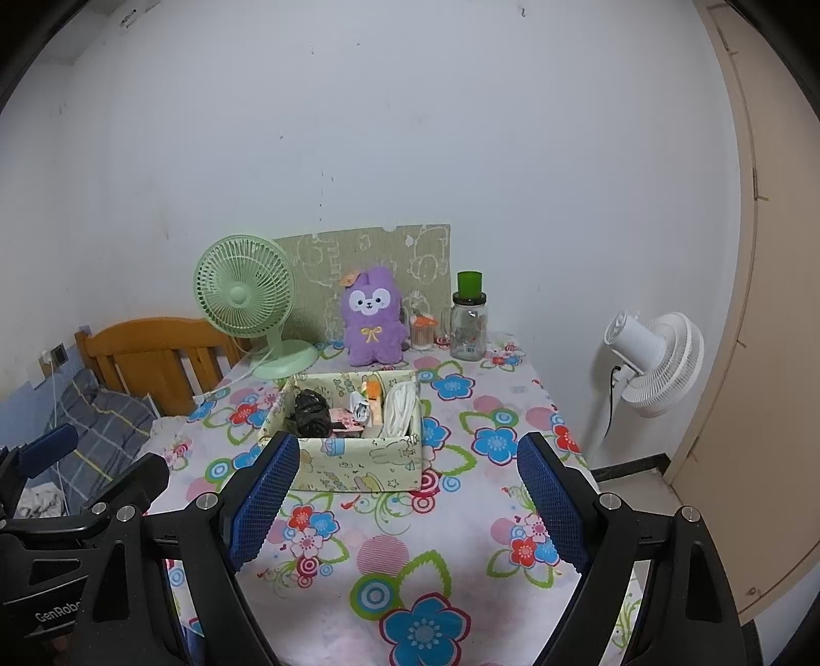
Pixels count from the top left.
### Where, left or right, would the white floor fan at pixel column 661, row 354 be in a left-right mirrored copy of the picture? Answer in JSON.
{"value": "left"}

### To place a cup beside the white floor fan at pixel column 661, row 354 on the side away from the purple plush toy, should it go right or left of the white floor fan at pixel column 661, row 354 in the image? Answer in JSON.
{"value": "right"}

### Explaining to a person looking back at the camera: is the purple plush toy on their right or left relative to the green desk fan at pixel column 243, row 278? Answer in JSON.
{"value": "left"}

